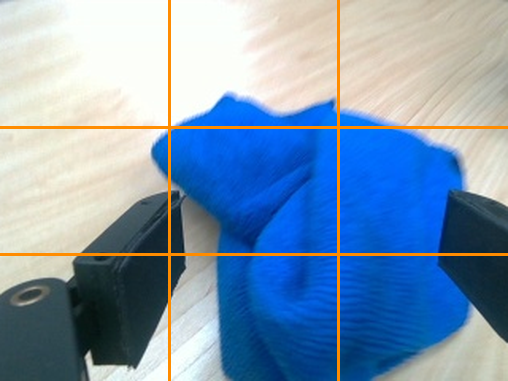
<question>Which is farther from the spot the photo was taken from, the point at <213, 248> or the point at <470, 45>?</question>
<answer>The point at <470, 45> is the farther one.</answer>
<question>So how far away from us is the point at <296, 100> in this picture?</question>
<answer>It's roughly 251 mm from the lens.</answer>
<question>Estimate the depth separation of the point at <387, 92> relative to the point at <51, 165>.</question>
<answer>The gap is 50 mm.</answer>
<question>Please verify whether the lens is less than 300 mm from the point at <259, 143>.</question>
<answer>yep</answer>
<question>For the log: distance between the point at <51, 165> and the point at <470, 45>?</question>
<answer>357 mm</answer>
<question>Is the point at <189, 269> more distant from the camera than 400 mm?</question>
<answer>nope</answer>
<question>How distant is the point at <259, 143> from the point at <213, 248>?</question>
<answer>I'd say 58 mm.</answer>
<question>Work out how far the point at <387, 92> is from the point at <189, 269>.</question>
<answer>They're about 198 mm apart.</answer>
